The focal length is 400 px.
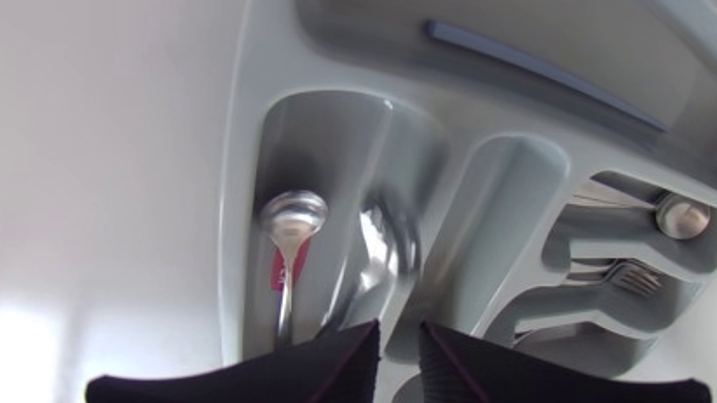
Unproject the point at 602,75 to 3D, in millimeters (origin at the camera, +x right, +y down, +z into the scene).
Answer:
(118, -65, 162)

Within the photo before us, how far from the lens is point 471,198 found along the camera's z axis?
0.17m

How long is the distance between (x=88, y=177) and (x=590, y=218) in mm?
261

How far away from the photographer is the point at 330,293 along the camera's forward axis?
19.0 centimetres

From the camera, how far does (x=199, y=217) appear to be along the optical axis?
0.534 feet

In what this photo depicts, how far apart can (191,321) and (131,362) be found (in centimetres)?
6.3

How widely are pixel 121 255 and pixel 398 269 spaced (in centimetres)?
12.9

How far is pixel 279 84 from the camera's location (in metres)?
0.10

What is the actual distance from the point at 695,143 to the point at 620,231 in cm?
9.6

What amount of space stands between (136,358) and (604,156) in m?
0.27

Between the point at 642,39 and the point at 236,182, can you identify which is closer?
the point at 236,182

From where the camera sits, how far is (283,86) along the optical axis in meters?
0.10

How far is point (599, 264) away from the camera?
0.24 m

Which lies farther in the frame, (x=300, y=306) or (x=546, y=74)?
(x=300, y=306)

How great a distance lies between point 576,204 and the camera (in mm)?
204

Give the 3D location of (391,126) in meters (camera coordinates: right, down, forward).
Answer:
(0.012, -0.028, 0.147)

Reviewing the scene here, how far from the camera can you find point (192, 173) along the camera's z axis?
150 mm

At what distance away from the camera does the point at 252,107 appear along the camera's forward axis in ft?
0.35

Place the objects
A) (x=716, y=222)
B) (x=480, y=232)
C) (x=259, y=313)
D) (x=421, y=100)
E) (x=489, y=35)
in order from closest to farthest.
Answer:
(x=421, y=100)
(x=489, y=35)
(x=480, y=232)
(x=259, y=313)
(x=716, y=222)

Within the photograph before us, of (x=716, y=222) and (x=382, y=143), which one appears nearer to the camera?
(x=382, y=143)

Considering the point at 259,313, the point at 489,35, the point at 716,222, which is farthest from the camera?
the point at 716,222

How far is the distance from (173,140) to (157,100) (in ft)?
0.06

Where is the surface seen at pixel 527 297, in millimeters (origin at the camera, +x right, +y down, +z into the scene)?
(108, 62, 234)
